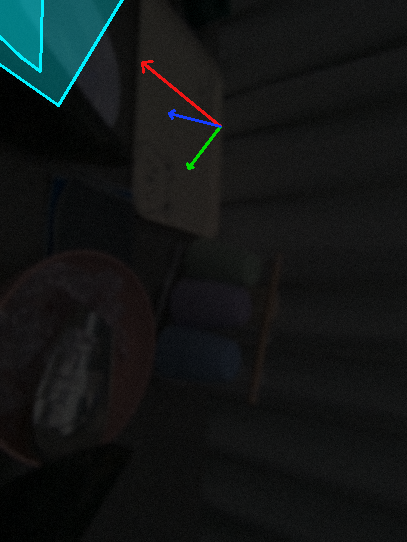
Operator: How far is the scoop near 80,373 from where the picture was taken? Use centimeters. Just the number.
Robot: 32.5
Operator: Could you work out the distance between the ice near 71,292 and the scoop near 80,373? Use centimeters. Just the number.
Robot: 8.0
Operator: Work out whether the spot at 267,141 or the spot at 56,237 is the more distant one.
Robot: spot at 267,141
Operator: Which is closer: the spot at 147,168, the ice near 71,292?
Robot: ice near 71,292
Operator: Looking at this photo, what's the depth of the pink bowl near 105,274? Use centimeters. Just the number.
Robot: 36.4
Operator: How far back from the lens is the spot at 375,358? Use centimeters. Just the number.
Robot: 59.6
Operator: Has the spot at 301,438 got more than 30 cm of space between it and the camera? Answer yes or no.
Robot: Yes.
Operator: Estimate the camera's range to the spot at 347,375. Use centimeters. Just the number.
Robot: 61.4
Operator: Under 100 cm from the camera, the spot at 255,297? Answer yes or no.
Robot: Yes.
